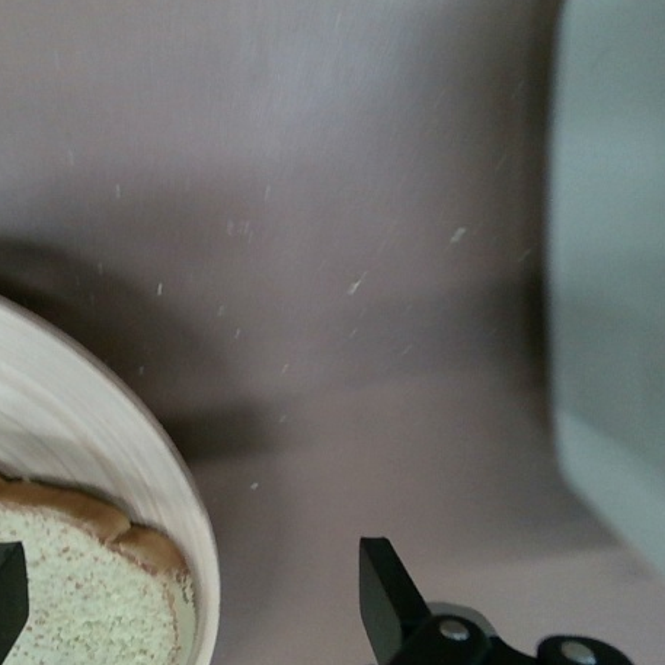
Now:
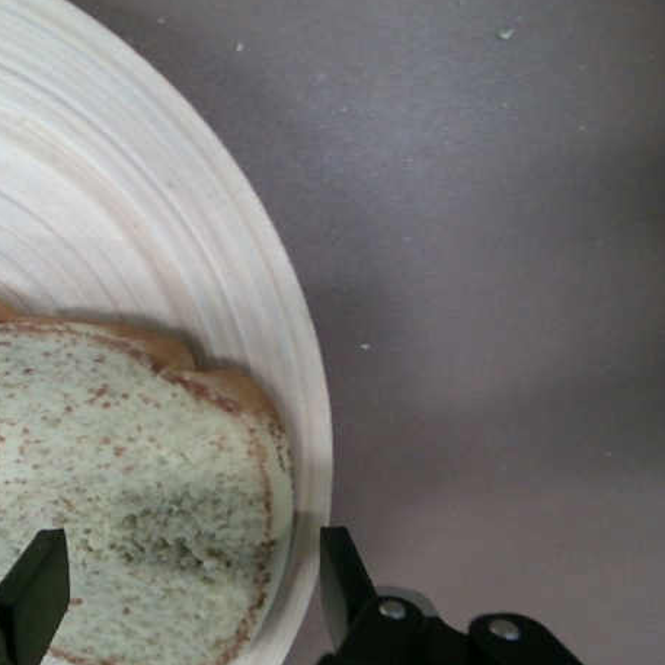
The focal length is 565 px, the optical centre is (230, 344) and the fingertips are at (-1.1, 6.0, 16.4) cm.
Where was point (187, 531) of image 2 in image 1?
[125, 636]
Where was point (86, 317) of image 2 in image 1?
[51, 483]
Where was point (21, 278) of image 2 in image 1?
[6, 454]
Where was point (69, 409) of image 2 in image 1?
[43, 558]
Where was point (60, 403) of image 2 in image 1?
[37, 554]
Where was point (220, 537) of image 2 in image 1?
[146, 642]
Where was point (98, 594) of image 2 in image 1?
out of view
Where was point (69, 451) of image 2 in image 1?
[44, 582]
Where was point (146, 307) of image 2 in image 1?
[94, 480]
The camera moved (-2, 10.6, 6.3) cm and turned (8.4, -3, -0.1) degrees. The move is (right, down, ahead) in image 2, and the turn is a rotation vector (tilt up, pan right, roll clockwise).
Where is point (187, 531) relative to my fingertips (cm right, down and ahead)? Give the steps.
Same point in image 1: (125, 636)
Lens distortion: small
Without the rotation = (125, 636) rotated by (-8.4, 3, 0.1) degrees = (146, 747)
Parallax in y = 747 - 531 = 216 px
Pixels from centre = 747 - 344 = 403 px
Depth = (focal length * move down - pixels from centre * move ahead) / parallax = (565 * 10.6 - 403 * 6.3) / 216 = (5989 - 2538.9) / 216 = 3450.1 / 216 = 16.0 cm
Right of the camera = (x - centre x) * depth / focal length = (187 - 230) * 16.0 / 565 = -1.2 cm
Down from the camera = (y - centre y) * depth / focal length = (531 - 344) * 16.0 / 565 = 5.3 cm
Offset = (right, down, depth) - fingertips = (-1.2, 5.3, 16.0) - (-1.1, 6.0, 16.4) = (-0.1, -0.7, -0.4) cm
Between the fingers? yes
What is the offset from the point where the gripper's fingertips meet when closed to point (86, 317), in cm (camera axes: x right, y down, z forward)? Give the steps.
Same point in image 1: (51, 483)
Lens distortion: small
Without the rotation = (51, 483) rotated by (-8.4, 3, 0.1) degrees = (75, 572)
Parallax in y = 572 - 317 = 255 px
Pixels from centre = 572 - 344 = 228 px
Depth = (focal length * move down - pixels from centre * move ahead) / parallax = (565 * 10.6 - 228 * 6.3) / 255 = (5989 - 1436.4) / 255 = 4552.6 / 255 = 17.9 cm
Right of the camera = (x - centre x) * depth / focal length = (86 - 230) * 17.9 / 565 = -4.6 cm
Down from the camera = (y - centre y) * depth / focal length = (317 - 344) * 17.9 / 565 = -0.9 cm
Offset = (right, down, depth) - fingertips = (-4.6, -0.9, 17.9) - (-1.1, 6.0, 16.4) = (-3.5, -6.9, 1.5) cm
Between the fingers? no
